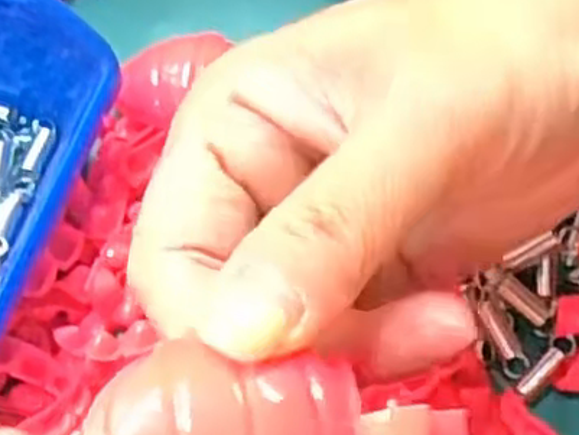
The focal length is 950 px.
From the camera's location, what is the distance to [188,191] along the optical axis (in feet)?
0.590

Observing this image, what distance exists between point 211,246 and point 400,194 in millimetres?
38

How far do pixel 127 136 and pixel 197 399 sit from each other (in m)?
0.156

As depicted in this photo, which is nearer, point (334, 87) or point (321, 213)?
point (321, 213)

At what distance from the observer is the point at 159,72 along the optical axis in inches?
11.53

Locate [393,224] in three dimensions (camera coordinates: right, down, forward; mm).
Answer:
(18, 1, 161)

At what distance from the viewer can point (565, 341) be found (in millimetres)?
262

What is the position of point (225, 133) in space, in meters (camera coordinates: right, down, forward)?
(-0.012, -0.016, 0.184)

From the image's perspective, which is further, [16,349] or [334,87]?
[16,349]

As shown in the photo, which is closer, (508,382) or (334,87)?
(334,87)

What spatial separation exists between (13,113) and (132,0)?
2.88 inches

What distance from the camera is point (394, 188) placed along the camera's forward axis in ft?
0.526

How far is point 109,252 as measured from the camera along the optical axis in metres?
0.276

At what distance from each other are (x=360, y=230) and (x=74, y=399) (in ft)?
0.429

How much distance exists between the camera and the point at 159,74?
291 millimetres

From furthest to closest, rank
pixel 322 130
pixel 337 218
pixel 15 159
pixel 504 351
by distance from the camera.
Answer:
pixel 15 159 > pixel 504 351 > pixel 322 130 > pixel 337 218

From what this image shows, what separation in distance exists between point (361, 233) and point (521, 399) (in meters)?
0.116

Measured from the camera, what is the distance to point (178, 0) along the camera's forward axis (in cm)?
34.1

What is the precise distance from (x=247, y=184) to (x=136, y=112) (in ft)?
0.385

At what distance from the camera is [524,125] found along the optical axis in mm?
169

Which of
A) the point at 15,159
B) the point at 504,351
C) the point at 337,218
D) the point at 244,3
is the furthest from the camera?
the point at 244,3

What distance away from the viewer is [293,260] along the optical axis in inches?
6.17

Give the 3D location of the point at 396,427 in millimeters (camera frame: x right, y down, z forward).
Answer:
(17, 34, 157)
